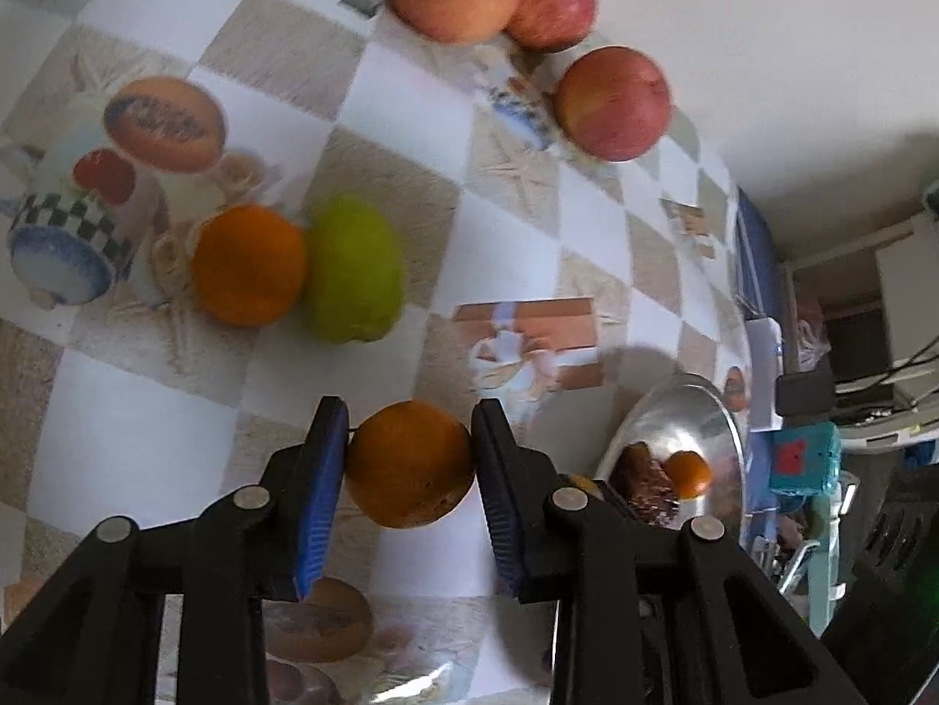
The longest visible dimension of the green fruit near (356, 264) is 4.9cm.
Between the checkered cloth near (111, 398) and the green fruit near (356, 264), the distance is 9.6cm.
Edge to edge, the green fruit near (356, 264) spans 3.2cm.
